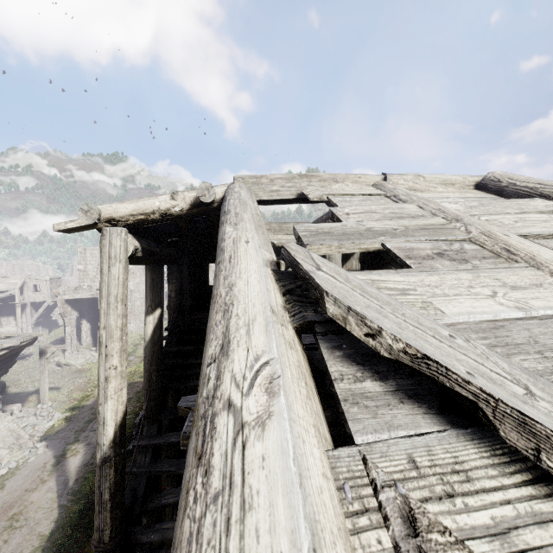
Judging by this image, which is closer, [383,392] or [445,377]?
[445,377]

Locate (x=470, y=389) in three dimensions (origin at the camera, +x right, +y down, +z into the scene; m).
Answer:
(0.69, 0.40, 0.99)

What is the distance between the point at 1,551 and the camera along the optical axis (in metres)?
9.37

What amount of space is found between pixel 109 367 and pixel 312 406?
4.50 meters

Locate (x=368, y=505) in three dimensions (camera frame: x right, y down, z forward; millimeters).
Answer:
(273, 678, 820)

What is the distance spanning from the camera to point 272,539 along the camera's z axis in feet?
2.14

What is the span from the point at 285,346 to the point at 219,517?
0.69 meters

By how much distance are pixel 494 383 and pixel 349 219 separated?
256 centimetres

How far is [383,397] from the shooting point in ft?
3.77

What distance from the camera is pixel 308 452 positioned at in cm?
88

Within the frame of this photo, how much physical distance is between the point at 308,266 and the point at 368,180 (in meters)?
3.78

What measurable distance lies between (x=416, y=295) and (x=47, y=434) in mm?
21355

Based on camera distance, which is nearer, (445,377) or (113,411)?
(445,377)

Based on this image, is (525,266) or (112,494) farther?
(112,494)

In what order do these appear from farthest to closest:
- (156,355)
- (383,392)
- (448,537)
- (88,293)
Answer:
(88,293)
(156,355)
(383,392)
(448,537)

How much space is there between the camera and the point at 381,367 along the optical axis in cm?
129

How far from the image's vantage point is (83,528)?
10.2 metres

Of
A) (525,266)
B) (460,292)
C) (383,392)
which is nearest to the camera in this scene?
(383,392)

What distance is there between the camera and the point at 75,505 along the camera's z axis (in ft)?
36.5

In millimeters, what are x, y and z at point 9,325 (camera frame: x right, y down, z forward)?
(-31392, 5749, 32562)

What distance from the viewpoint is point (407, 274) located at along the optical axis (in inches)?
84.0

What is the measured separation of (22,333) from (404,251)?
63.2ft

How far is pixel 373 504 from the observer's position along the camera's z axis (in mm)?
822
